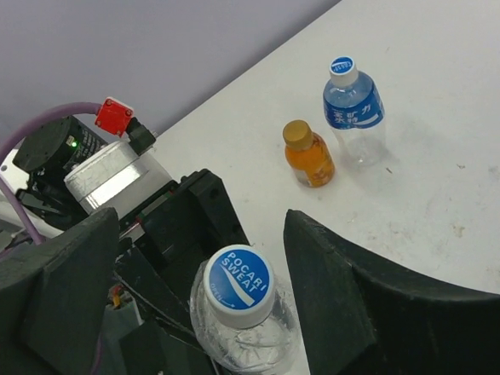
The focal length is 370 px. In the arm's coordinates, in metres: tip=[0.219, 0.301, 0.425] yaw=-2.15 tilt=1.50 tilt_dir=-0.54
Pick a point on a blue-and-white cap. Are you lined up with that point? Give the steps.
Blue-and-white cap: at (238, 280)
Spot straight below the gripper: (356, 361)
Error right in the image ≈ 0.005 m (measured in the arm's xy plane; from this camera angle, the point appears left of the landing spot)
Error up in the image ≈ -0.020 m (measured in the arm's xy plane; from this camera angle, the point appears above the landing spot)
Image right, in the arm's axes = (cos(yaw), sin(yaw)) = (cos(-2.15), sin(-2.15)) = (-0.547, -0.837)
Image up, in the arm's axes = (-sin(yaw), cos(yaw)) = (0.837, -0.547)
Move = error right × image right + error up × image up = 0.005 × (-0.547, -0.837) + (-0.020) × (0.837, -0.547) = (-0.019, 0.007) m
Target = tip + move = (0.219, 0.301) + (-0.019, 0.007) = (0.200, 0.308) m
Distance to move = √((-0.019)² + 0.007²) = 0.02025 m
Lined up (within 0.02 m)? 0.02025 ≥ 0.02, so no
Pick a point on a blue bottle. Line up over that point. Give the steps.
Blue bottle: at (352, 100)
Spot straight below the gripper: (356, 361)
Error right in the image ≈ 0.078 m
Error up in the image ≈ 0.266 m
Image right, in the arm's axes = (cos(yaw), sin(yaw)) = (cos(-2.15), sin(-2.15)) = (-0.547, -0.837)
Image up, in the arm's axes = (-sin(yaw), cos(yaw)) = (0.837, -0.547)
Move = error right × image right + error up × image up = 0.078 × (-0.547, -0.837) + 0.266 × (0.837, -0.547) = (0.180, -0.211) m
Target = tip + move = (0.219, 0.301) + (0.180, -0.211) = (0.399, 0.090) m
Distance to move = √(0.180² + (-0.211)²) = 0.277 m
Lined up already (within 0.02 m)? 0.277 ≥ 0.02, so no
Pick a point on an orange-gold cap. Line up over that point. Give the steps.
Orange-gold cap: at (296, 131)
Spot straight below the gripper: (356, 361)
Error right in the image ≈ -0.003 m
Error up in the image ≈ 0.282 m
Image right, in the arm's axes = (cos(yaw), sin(yaw)) = (cos(-2.15), sin(-2.15)) = (-0.547, -0.837)
Image up, in the arm's axes = (-sin(yaw), cos(yaw)) = (0.837, -0.547)
Move = error right × image right + error up × image up = -0.003 × (-0.547, -0.837) + 0.282 × (0.837, -0.547) = (0.238, -0.152) m
Target = tip + move = (0.219, 0.301) + (0.238, -0.152) = (0.457, 0.149) m
Distance to move = √(0.238² + (-0.152)²) = 0.282 m
Lined up already (within 0.02 m)? 0.282 ≥ 0.02, so no
